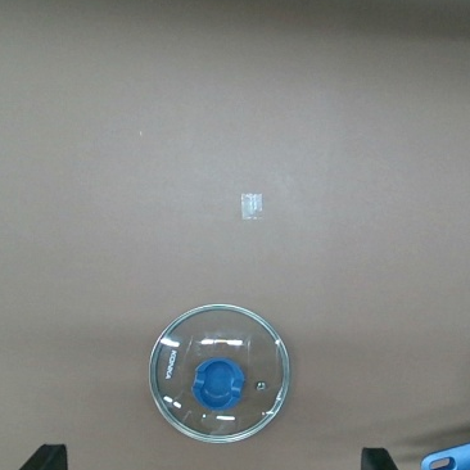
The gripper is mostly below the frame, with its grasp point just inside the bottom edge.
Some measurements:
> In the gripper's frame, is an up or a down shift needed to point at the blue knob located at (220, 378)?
down
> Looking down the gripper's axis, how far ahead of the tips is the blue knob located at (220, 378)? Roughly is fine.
about 0.40 metres
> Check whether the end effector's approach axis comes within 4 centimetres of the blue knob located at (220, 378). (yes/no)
no
